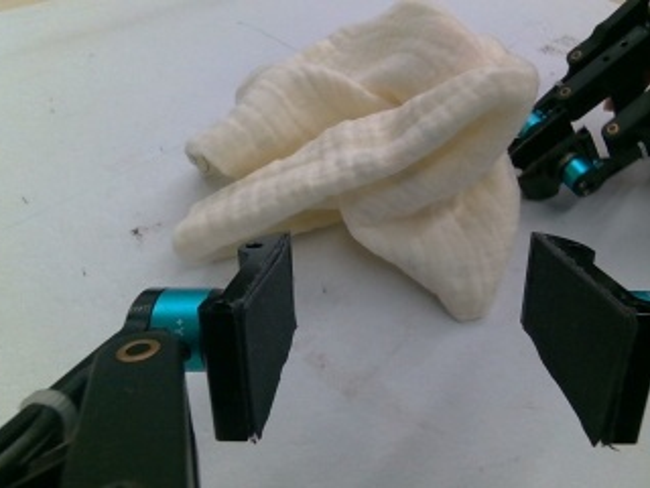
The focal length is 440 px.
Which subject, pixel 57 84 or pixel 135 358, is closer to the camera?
pixel 135 358

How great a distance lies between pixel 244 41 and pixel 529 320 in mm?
298

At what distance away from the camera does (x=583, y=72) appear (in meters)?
0.217

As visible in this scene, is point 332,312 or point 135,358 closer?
point 135,358

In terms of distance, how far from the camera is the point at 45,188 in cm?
22.4

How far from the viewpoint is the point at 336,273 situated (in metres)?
0.197

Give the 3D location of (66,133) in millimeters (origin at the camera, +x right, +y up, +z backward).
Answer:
(-139, 60, -252)

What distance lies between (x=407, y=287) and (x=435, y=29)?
106 mm

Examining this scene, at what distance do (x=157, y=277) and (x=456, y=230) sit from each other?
12.7cm

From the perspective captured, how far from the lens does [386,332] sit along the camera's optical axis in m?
0.179

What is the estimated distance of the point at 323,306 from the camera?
0.186 meters

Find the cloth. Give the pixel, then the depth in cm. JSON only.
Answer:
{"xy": [384, 153], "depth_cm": 15.7}

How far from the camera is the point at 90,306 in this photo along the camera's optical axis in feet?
0.602

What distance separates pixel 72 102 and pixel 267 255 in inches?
9.39

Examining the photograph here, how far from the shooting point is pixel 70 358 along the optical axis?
6.67 inches

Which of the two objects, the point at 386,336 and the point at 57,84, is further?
the point at 57,84

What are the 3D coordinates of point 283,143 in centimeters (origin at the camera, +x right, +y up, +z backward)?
(-1.7, 4.3, -19.2)

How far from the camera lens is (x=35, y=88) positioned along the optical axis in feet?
0.908
